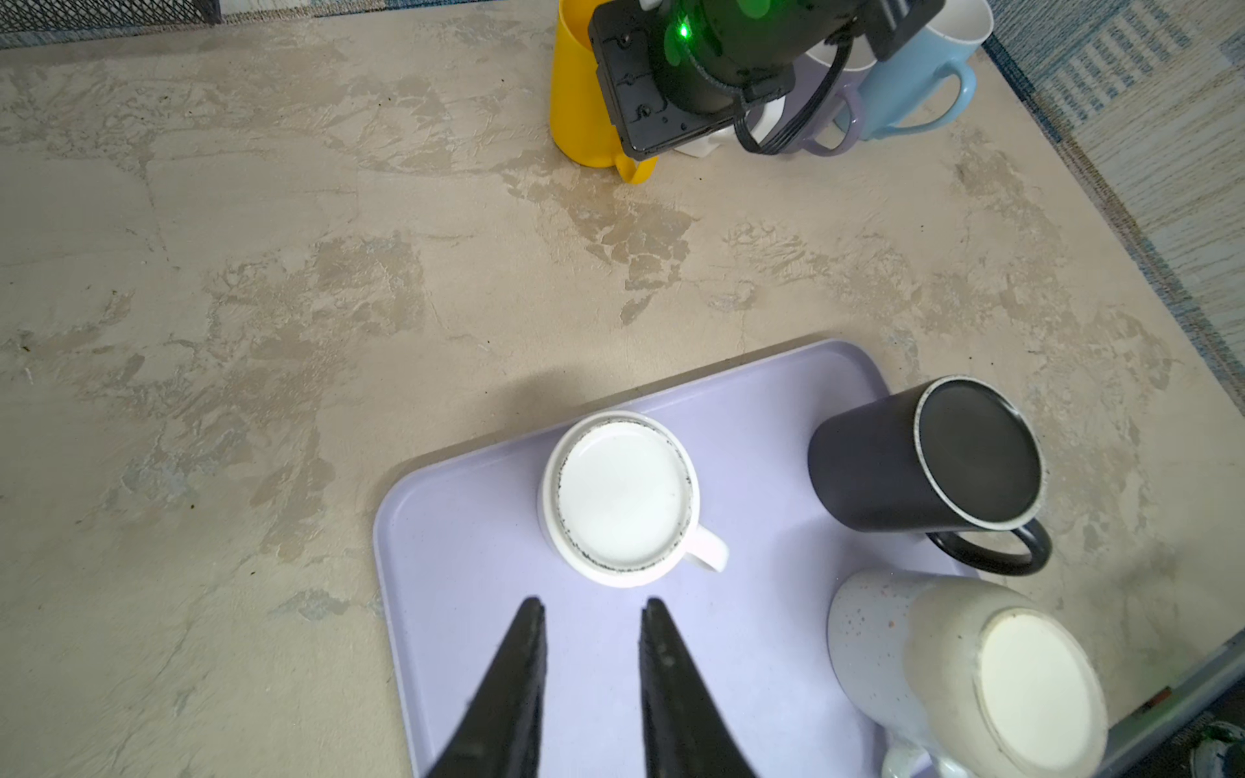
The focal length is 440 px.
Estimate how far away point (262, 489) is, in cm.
27.1
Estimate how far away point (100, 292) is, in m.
0.29
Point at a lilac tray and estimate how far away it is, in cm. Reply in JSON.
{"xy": [464, 557], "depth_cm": 27.2}
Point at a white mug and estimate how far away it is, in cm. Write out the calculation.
Pixel: (620, 487)
Edge pixels: (546, 538), (696, 476)
Size in the image = √((696 − 546)² + (538 − 476)²) = 162 px
True size ≈ 8.1 cm
Distance = focal length × true size / size in the image = 440 × 8.1 / 162 = 22.0 cm
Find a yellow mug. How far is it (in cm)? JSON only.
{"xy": [585, 136], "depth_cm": 33.9}
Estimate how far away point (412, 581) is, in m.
0.26
